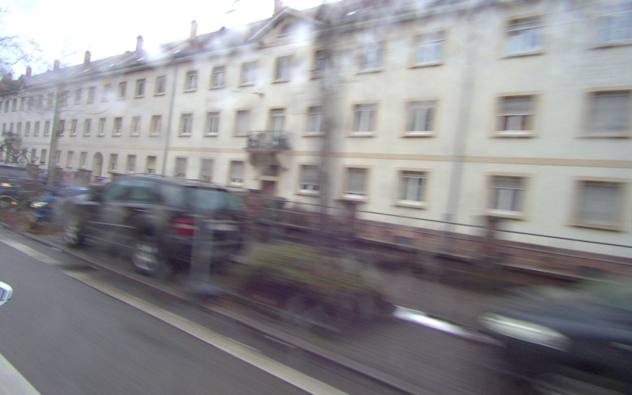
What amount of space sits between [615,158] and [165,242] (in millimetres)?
13764

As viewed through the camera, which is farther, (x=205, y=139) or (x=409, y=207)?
(x=205, y=139)

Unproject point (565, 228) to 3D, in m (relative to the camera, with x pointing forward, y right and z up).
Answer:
(11.42, 8.72, -0.74)

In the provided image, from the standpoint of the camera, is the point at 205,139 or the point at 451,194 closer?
the point at 451,194

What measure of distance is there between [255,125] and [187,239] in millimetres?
14798

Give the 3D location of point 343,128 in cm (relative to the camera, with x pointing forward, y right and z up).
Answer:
(528, 42, 122)

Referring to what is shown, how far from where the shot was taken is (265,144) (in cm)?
1859

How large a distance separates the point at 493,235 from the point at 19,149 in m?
50.4

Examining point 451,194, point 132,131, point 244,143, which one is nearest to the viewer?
point 451,194

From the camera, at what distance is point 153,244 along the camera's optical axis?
5732 millimetres

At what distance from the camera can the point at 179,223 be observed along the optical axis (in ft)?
18.1

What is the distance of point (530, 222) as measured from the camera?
39.2 ft

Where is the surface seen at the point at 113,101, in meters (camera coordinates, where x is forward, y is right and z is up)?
(28.00, -17.56, 8.69)

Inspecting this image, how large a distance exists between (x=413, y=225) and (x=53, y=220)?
1256 centimetres

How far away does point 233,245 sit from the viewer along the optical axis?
6248 millimetres

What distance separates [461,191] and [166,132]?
67.3ft

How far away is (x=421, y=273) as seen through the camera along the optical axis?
7921mm

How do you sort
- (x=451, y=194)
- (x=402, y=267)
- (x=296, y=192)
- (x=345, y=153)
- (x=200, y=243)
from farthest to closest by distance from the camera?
(x=296, y=192) → (x=345, y=153) → (x=451, y=194) → (x=402, y=267) → (x=200, y=243)

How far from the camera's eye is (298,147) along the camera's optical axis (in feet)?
57.7

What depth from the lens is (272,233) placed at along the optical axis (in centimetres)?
1038

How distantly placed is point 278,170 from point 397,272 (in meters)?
13.3

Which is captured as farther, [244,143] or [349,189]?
[244,143]

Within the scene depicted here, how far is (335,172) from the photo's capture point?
5184mm
